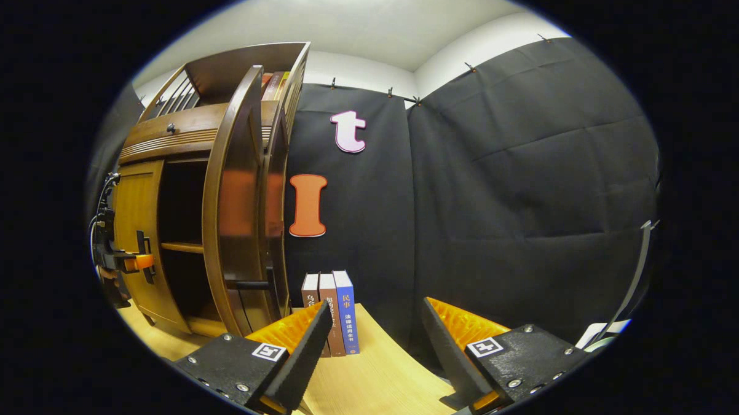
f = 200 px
- Let me know the depth of point x=212, y=261. (Unit: cm) Number only.
= 9.0
- How far from point x=212, y=261 is point x=292, y=236 (cm)? Number only.
= 83.2
- Tell me which of point x=492, y=114 and point x=400, y=321 sits nearer to the lens.
= point x=492, y=114
- What's the spatial distance between point x=492, y=114 and point x=400, y=321 (cm)? Number only.
= 131.7
